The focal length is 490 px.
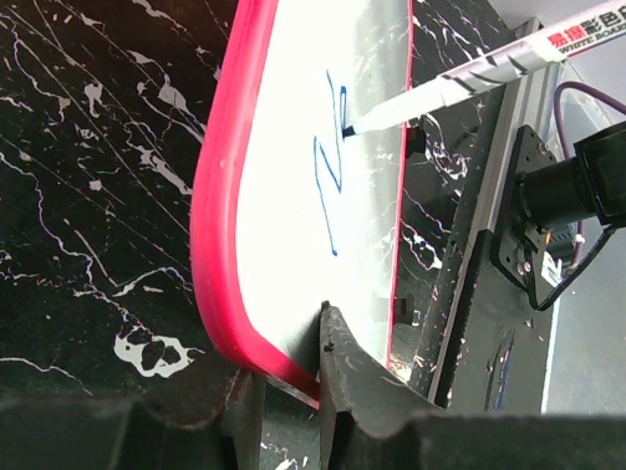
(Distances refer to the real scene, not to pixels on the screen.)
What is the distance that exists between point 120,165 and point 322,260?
17.5 centimetres

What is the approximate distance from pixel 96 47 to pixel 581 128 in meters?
0.639

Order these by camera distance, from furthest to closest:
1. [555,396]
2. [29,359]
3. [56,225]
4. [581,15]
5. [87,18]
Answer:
[555,396] → [87,18] → [56,225] → [29,359] → [581,15]

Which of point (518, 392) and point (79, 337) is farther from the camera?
point (518, 392)

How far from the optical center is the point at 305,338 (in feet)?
0.392

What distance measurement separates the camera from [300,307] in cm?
11.9

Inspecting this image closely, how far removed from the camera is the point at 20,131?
24.5 centimetres

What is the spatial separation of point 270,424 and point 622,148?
36.6cm

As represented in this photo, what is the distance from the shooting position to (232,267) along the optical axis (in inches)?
2.96

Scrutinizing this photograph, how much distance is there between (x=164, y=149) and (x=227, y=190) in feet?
0.773

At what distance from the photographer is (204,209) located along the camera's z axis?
73 millimetres

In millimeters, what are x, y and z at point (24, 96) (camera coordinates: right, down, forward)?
(-152, -73, 251)

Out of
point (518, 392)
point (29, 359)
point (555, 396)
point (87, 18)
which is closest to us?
point (29, 359)

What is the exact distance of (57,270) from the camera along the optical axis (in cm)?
23.8

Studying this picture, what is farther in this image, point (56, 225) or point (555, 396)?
point (555, 396)

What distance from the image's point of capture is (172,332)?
26.5cm

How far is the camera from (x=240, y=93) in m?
0.080

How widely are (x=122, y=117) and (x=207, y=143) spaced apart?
0.232 meters

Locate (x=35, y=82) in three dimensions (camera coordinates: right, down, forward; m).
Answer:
(-0.149, -0.082, 0.257)

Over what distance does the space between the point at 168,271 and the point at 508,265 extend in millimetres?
331

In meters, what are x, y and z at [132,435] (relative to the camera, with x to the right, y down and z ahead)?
(-0.014, 0.016, 0.038)

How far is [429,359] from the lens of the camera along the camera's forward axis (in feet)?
1.304

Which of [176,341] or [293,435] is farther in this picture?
[293,435]
